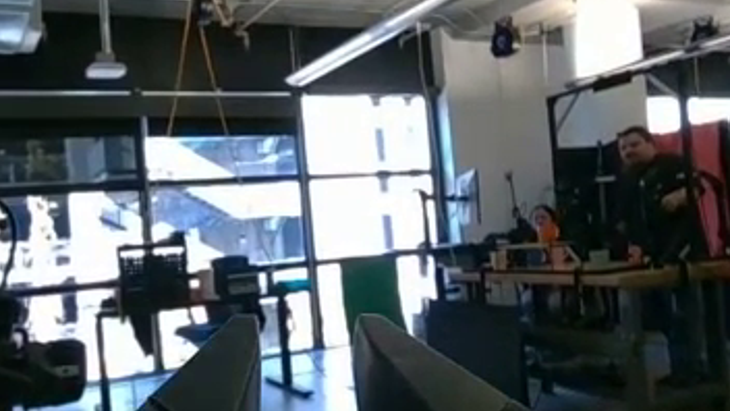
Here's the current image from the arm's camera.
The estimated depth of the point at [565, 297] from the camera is 3.13 m.
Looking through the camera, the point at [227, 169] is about 4.71 m away.
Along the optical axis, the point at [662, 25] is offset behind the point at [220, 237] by 0.78 m.
